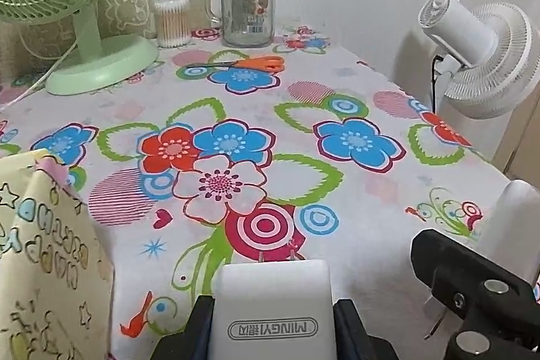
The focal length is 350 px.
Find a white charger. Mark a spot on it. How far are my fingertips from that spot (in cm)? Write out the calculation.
Where the fingertips would meet: pixel (270, 307), depth ≈ 13.1 cm
White charger: pixel (272, 354), depth ≈ 9.5 cm
Forward = object depth - fingertip depth = 9.5 - 13.1 = -3.6 cm
Right of the fingertips ≈ 0.1 cm
Down from the fingertips ≈ 0.5 cm
Straight-line distance = √(forward² + right² + down²) = √((-3.6)² + 0.1² + 0.5²) = 3.6 cm
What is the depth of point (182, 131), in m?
0.32
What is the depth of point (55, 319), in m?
0.11
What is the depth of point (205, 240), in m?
0.23
